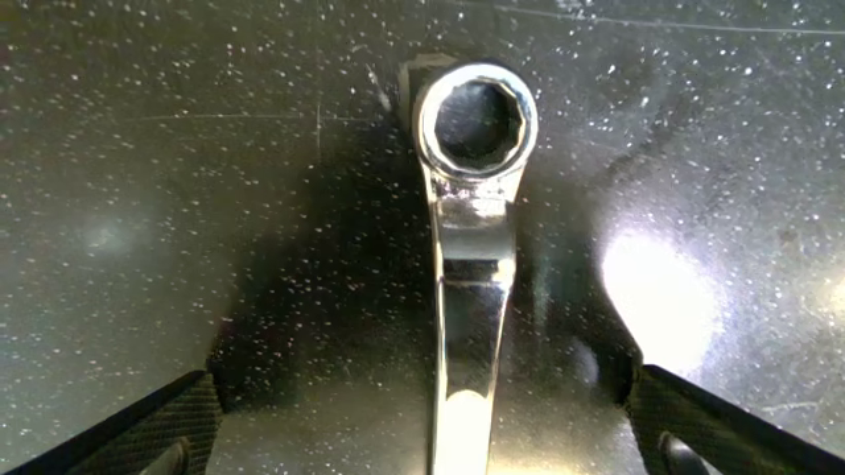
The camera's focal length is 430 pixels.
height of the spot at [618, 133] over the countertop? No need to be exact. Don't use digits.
zero inches
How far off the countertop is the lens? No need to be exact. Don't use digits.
four inches
